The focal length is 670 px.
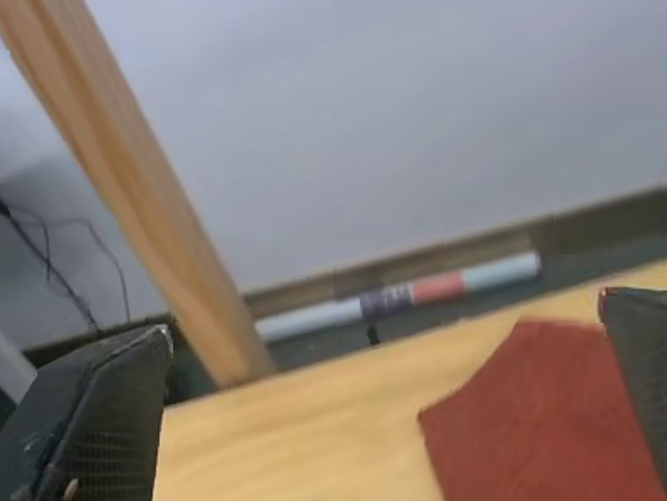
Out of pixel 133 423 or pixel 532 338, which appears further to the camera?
pixel 532 338

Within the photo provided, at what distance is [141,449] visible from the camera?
0.292 ft

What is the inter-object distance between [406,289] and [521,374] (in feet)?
3.201

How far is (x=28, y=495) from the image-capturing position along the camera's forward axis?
0.220 feet

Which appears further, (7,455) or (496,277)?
(496,277)

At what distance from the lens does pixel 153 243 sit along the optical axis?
31.0 cm

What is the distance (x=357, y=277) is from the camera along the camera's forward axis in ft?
4.167

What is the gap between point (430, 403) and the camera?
295mm

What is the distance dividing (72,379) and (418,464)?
8.57 inches

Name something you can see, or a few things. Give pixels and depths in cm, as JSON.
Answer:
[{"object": "outer red sock", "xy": [557, 483], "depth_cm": 24.3}]

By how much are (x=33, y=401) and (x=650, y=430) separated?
0.080 m

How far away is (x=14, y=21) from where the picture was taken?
0.248 metres

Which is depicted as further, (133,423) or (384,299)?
(384,299)

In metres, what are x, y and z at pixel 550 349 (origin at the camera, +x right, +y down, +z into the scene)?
(0.096, 0.043, 0.291)

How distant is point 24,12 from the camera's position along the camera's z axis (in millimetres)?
253

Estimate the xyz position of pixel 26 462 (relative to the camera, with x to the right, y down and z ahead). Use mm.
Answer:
(-32, 22, 68)

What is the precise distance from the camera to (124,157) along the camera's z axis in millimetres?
292

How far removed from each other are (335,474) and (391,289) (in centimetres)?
99.3
